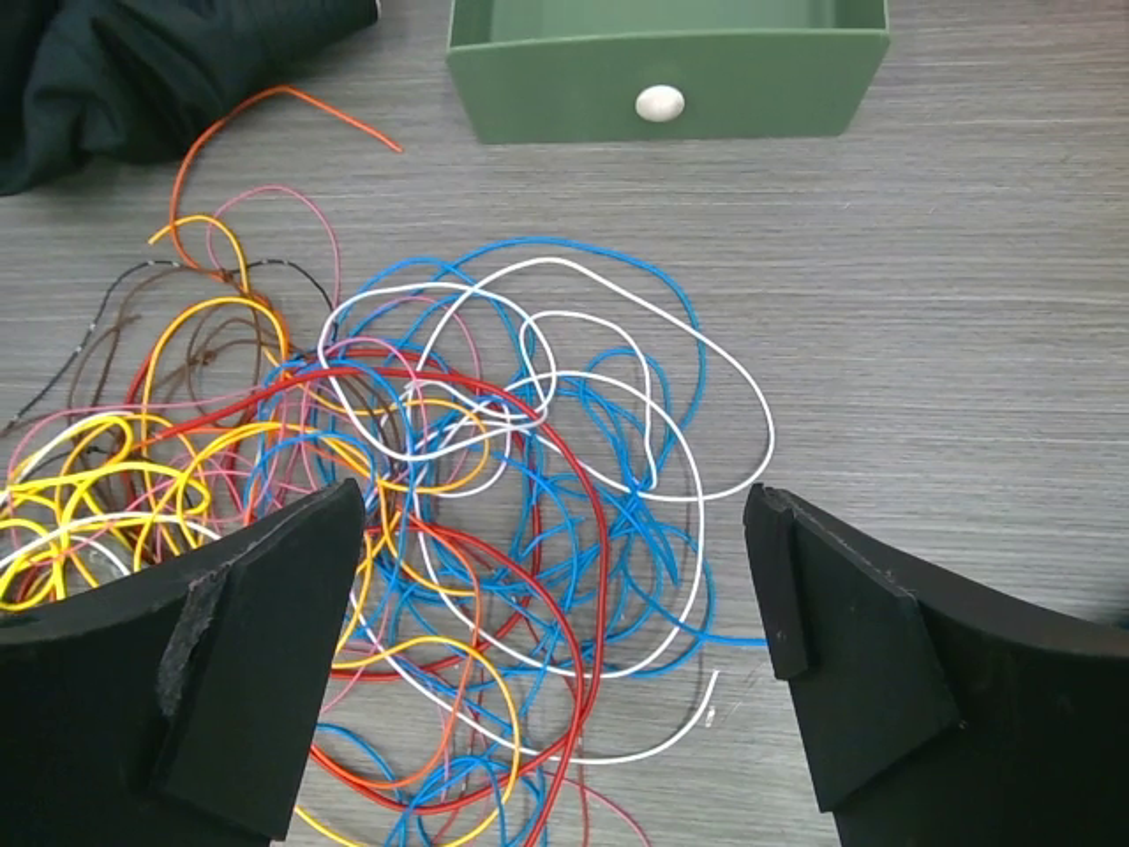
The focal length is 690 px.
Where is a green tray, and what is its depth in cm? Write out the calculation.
Pixel: (530, 89)
Edges: (450, 72), (875, 72)
Apparent size = 875 - 450 = 425 px
True size ~ 18.1 cm
Distance from the camera = focal length * true size / apparent size = 690 * 18.1 / 425 = 29.4 cm
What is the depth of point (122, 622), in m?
0.073
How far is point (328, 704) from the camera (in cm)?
29.2
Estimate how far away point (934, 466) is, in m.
0.299
